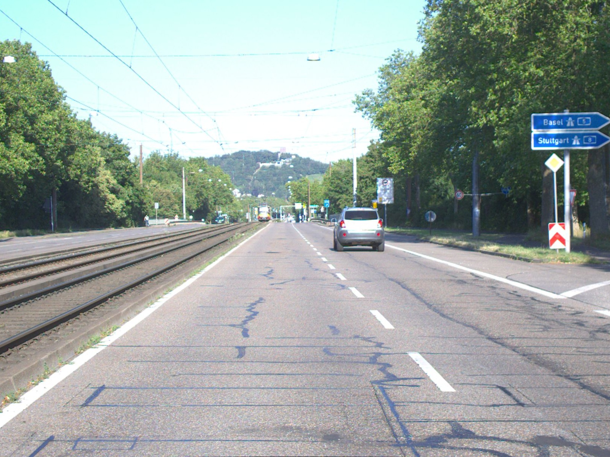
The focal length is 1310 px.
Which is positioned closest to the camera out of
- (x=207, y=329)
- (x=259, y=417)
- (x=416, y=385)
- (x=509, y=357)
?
(x=259, y=417)

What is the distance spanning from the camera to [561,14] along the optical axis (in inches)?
2142

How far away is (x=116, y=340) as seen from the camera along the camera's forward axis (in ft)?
50.3

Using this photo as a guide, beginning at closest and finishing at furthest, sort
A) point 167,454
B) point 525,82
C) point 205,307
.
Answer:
point 167,454, point 205,307, point 525,82

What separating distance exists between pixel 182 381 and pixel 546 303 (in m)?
11.4

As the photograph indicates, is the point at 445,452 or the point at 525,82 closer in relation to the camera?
the point at 445,452

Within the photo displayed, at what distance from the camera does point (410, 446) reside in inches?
339

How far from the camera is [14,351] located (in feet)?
49.2

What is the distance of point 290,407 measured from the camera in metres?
10.2

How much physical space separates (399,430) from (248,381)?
2842 mm

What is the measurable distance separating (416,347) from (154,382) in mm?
4030

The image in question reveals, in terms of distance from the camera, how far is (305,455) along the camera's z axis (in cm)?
826

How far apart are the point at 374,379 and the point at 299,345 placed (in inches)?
118

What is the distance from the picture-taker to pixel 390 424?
372 inches

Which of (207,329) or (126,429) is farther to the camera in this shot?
(207,329)

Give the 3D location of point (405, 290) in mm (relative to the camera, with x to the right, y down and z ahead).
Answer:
(1960, 1196, 25490)

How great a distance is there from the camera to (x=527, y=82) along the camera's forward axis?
175 feet

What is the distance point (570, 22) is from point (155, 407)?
43.8 metres

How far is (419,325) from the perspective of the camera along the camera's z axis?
17592 millimetres

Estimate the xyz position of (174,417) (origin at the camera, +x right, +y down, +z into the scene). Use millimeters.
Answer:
(-969, 1391, 9686)

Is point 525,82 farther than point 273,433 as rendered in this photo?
Yes

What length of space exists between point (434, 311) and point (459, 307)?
0.77 m

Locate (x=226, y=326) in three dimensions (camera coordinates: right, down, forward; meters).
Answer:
(-1.04, 1.30, 17.30)
